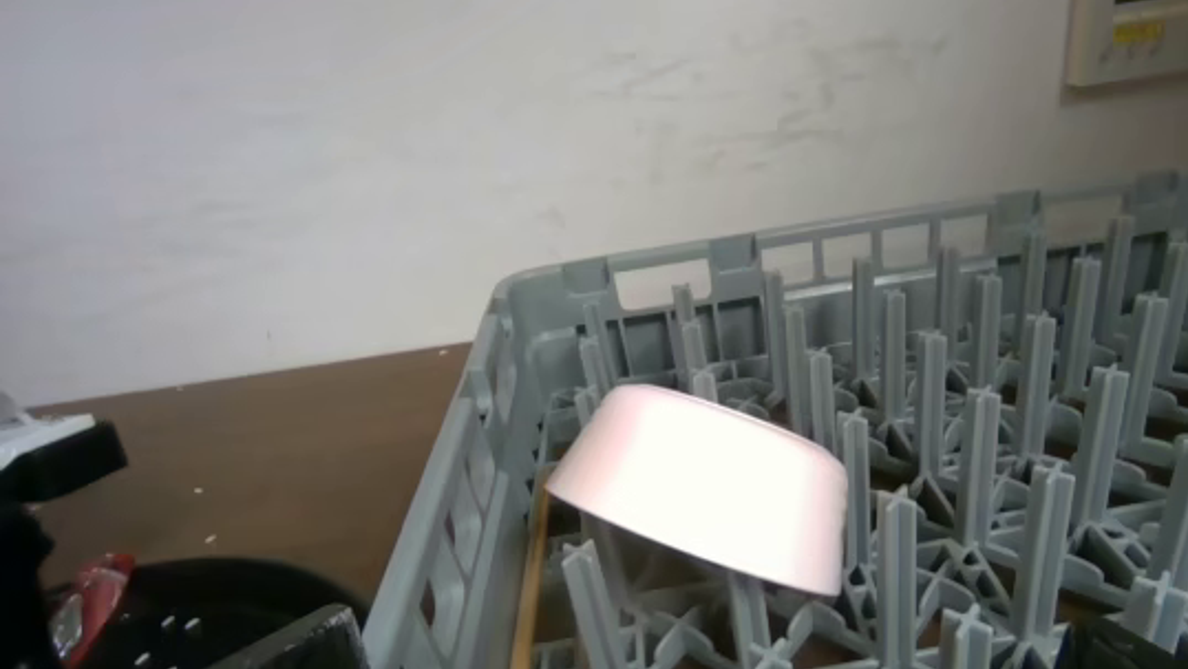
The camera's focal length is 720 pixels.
The pale pink bowl width? -> 5 cm
Need the pale pink bowl's length. -> 10 cm
